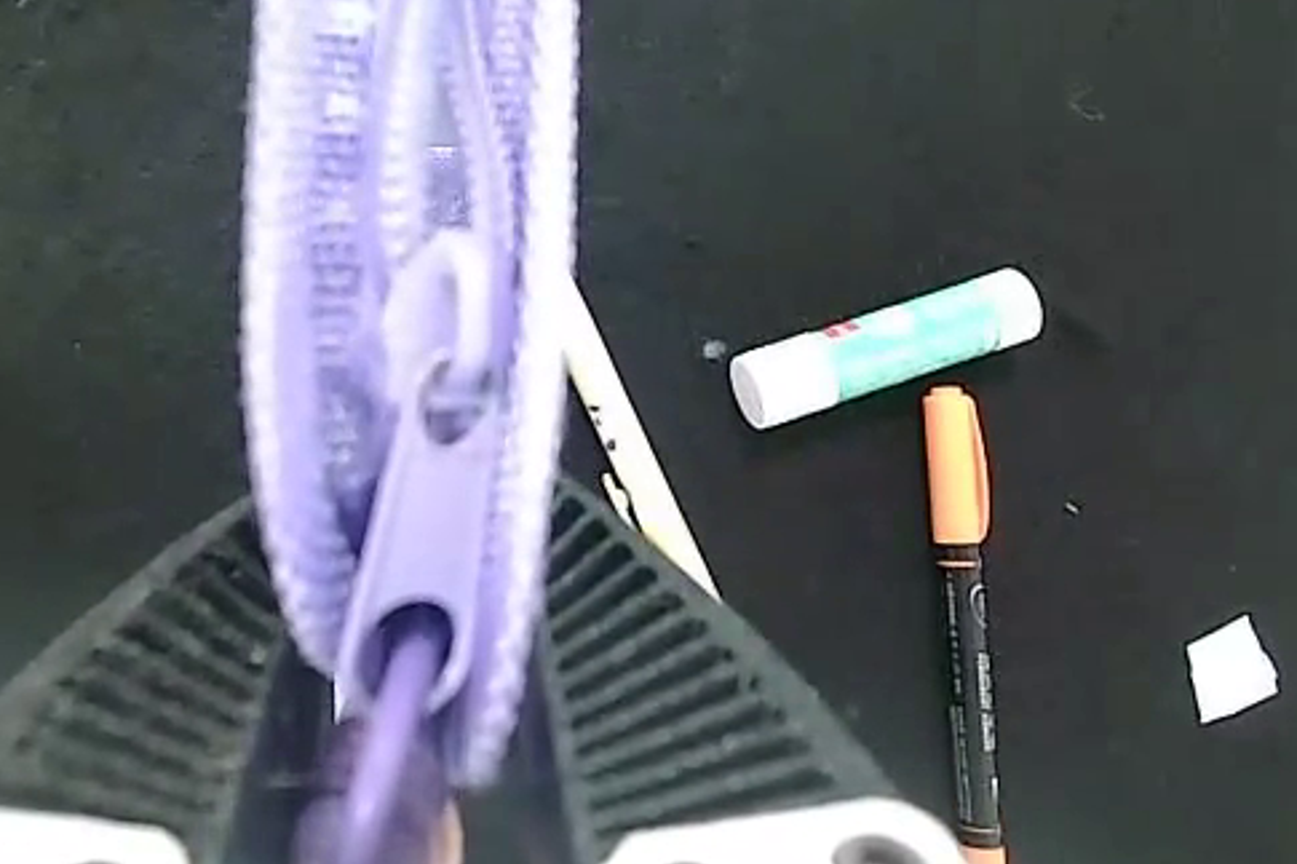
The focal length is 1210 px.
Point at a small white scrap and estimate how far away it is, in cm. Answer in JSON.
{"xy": [1228, 667], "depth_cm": 32.1}
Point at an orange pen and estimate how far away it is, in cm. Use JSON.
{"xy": [956, 592], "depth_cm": 31.3}
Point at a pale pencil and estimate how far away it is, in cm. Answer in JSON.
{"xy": [629, 442], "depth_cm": 31.1}
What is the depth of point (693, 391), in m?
0.317
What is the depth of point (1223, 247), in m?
0.340
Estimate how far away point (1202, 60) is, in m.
0.349
